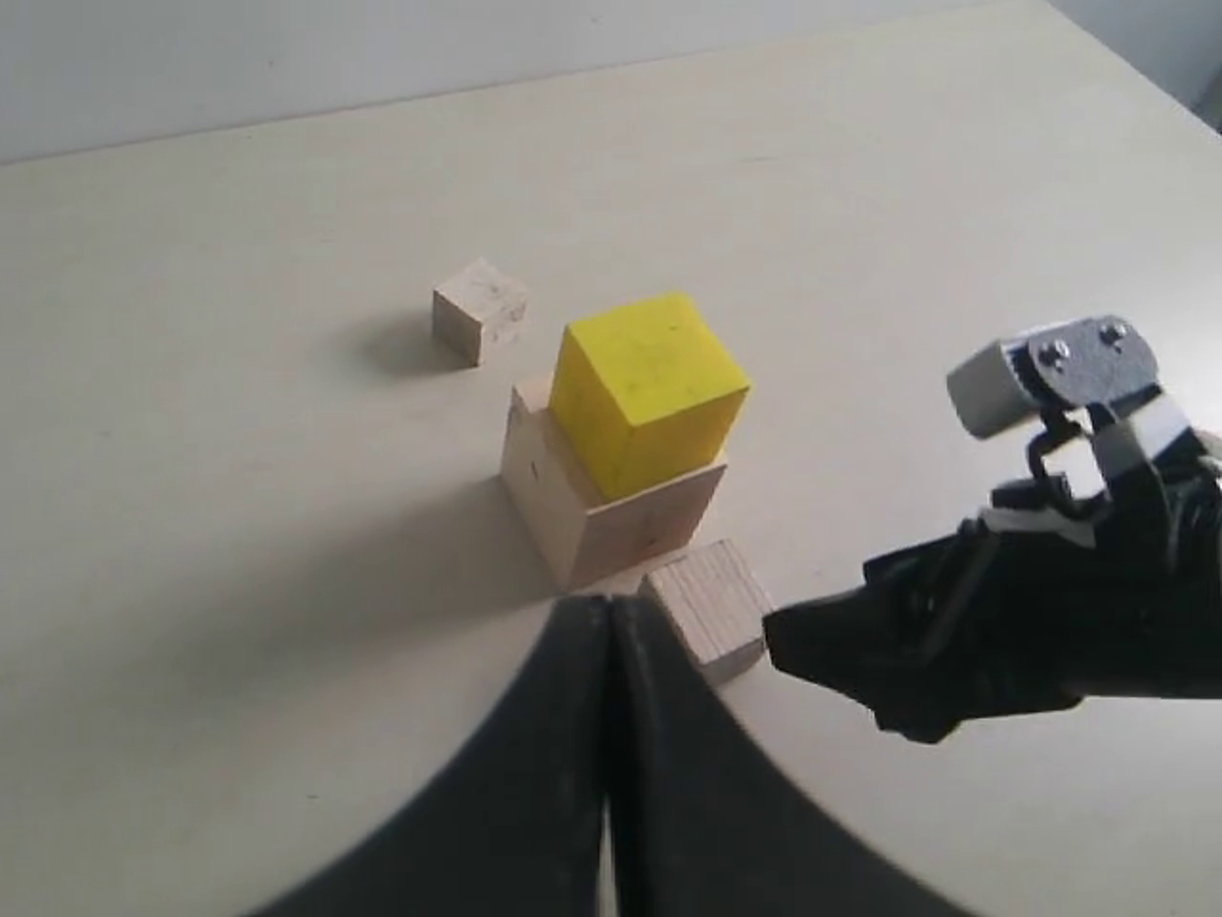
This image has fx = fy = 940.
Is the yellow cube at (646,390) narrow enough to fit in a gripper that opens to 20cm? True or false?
True

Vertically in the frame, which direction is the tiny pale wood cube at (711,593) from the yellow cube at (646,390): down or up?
Down

